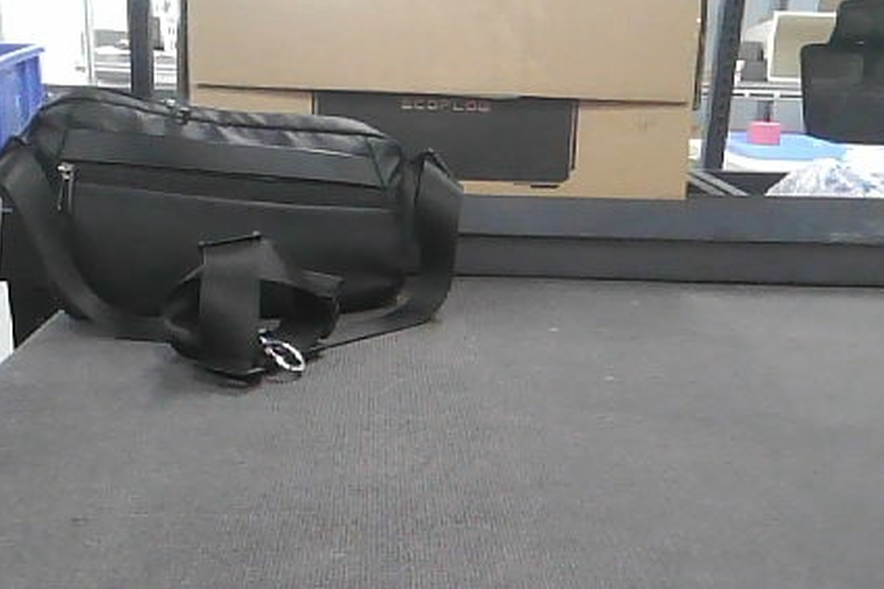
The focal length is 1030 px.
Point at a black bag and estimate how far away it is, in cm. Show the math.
Position in the image: (186, 227)
Endpoints: (19, 216), (453, 267)
Apparent span = sqrt((453 - 19)**2 + (267 - 216)**2) = 437 px
Actual span ~ 32.0 cm
Distance from the camera = focal length * actual span / apparent span = 1030 * 32.0 / 437 = 75.4 cm
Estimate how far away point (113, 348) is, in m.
0.721
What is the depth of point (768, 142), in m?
2.169
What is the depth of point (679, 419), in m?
0.612
